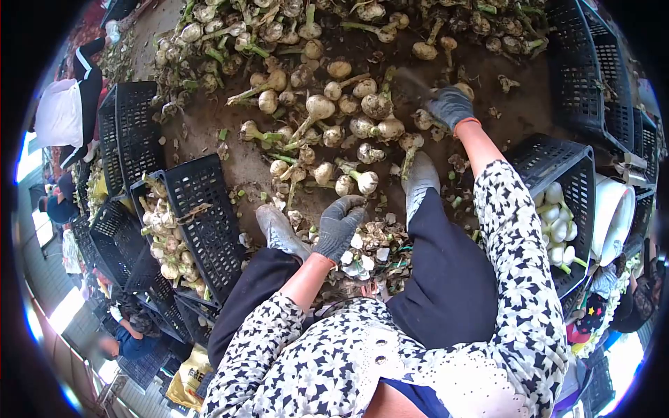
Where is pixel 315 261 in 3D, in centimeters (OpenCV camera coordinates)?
(-5.5, 8.3, 34.3)

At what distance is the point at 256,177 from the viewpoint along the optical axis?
59.6cm

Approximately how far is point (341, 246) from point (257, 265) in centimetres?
28.0

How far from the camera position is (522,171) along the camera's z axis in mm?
352

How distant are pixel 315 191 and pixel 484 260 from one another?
18.20 inches

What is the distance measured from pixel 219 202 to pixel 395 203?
553mm

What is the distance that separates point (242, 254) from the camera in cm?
68.5

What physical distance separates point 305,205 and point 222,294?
0.396 meters

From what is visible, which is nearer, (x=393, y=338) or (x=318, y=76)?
(x=393, y=338)

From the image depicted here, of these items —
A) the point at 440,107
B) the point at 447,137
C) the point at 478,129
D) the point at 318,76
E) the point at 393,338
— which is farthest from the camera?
the point at 447,137

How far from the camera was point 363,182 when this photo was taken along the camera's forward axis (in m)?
0.500

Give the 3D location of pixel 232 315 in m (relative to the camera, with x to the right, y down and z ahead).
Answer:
(-0.256, 0.230, 0.379)

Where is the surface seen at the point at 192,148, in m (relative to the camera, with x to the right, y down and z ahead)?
(-0.571, -0.229, 0.603)

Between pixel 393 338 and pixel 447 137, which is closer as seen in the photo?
pixel 393 338

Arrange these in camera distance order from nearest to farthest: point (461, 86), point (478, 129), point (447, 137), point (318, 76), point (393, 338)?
point (393, 338) → point (478, 129) → point (461, 86) → point (318, 76) → point (447, 137)

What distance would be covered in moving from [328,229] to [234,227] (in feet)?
1.559

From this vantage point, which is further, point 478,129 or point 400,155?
point 400,155

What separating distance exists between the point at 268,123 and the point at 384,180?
352 millimetres

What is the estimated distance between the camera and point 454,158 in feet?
1.637

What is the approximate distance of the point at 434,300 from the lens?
196 mm

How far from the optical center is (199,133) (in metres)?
0.571

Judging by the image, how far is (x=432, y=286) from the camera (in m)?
0.215

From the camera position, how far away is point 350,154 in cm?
51.8
